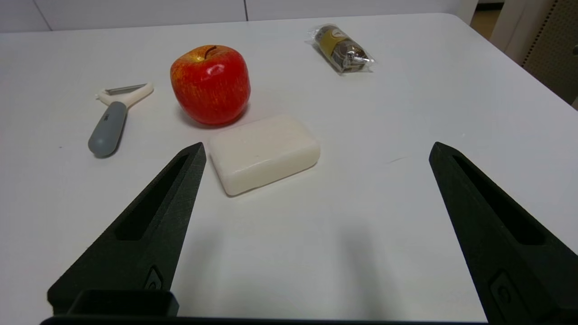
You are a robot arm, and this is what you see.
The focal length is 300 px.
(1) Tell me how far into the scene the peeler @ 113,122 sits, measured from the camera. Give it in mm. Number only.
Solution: 327
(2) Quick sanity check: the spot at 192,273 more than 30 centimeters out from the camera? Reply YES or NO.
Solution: NO.
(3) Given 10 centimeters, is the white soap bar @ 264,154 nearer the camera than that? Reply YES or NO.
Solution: NO.
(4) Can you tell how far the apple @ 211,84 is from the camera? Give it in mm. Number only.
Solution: 287
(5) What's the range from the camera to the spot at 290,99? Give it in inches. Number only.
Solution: 14.7
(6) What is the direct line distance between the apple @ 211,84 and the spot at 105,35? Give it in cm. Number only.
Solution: 42.3
